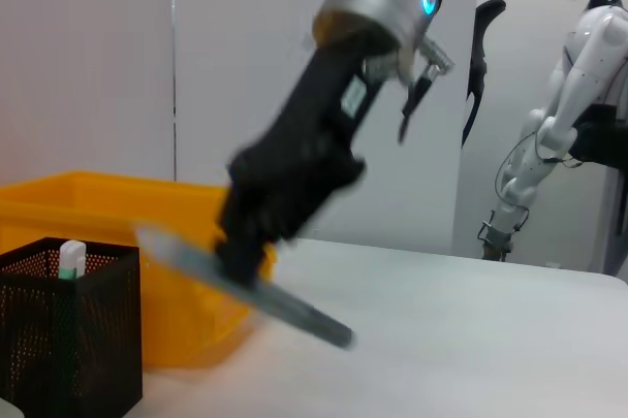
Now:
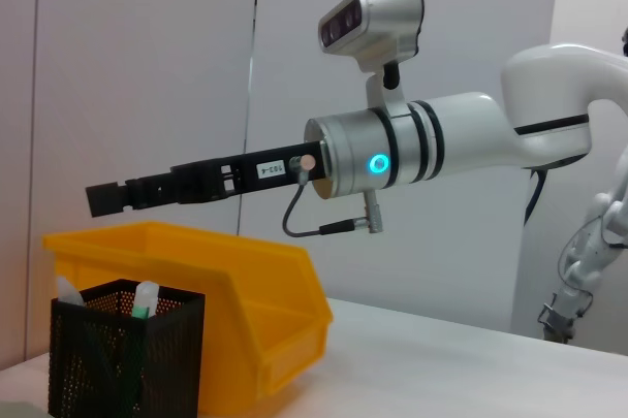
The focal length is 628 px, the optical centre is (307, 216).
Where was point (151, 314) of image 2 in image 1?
[79, 274]
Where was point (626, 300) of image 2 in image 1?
[560, 212]
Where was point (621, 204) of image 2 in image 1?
[554, 119]
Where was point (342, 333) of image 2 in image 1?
[288, 270]
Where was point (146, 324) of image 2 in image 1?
[75, 285]
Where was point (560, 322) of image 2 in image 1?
[498, 237]
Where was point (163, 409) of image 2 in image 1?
[105, 368]
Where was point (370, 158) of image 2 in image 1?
moved
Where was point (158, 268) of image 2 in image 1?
[86, 223]
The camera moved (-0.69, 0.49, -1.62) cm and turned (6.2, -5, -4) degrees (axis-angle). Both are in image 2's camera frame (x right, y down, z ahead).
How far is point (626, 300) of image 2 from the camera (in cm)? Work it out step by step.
In image 1: (560, 212)
Lens distortion: small
With the camera's turn undone = (560, 212) rotated by (-6.2, 5, 4) degrees = (625, 302)
Parallax in y = 302 - 300 = 2 px, too small to triangulate
Estimated depth ≈ 236.6 cm
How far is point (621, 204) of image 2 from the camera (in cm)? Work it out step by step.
In image 1: (554, 119)
Lens distortion: small
With the camera's turn undone = (554, 119) rotated by (-6.2, 5, 4) degrees = (621, 205)
Parallax in y = 205 - 204 = 1 px, too small to triangulate
Estimated depth ≈ 185.5 cm
